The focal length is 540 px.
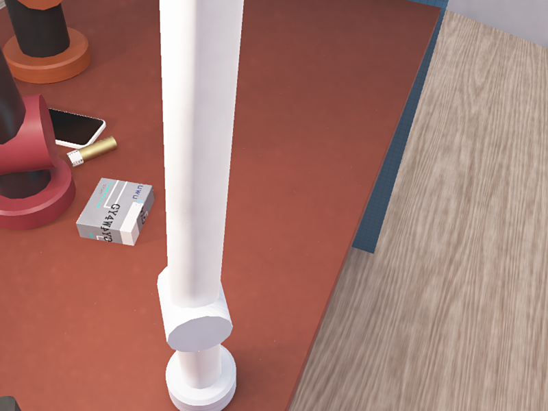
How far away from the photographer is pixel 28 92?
35.34 inches

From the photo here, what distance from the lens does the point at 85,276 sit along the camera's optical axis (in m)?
0.653

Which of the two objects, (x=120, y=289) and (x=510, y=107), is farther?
(x=510, y=107)

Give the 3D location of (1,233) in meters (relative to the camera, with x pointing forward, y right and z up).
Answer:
(0.692, -0.350, -0.036)

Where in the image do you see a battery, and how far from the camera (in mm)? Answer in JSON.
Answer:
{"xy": [92, 151], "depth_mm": 781}

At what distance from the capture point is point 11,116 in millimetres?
596

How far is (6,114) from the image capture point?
588 mm

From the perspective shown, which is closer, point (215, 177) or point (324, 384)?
point (215, 177)

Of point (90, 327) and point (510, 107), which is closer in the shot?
point (90, 327)

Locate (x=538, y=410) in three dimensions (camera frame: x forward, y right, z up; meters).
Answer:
(1.460, 0.714, -0.554)

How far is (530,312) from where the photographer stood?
1674 mm

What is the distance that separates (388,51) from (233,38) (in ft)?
2.753

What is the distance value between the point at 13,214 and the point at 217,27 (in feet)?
1.707

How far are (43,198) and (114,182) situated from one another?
0.090m

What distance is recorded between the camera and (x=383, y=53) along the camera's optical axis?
1038 millimetres

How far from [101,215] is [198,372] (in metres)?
0.276

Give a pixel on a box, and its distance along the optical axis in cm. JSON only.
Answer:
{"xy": [116, 212], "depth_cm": 68.9}

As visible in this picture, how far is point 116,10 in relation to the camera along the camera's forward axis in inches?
43.32

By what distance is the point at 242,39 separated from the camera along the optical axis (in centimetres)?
104.7
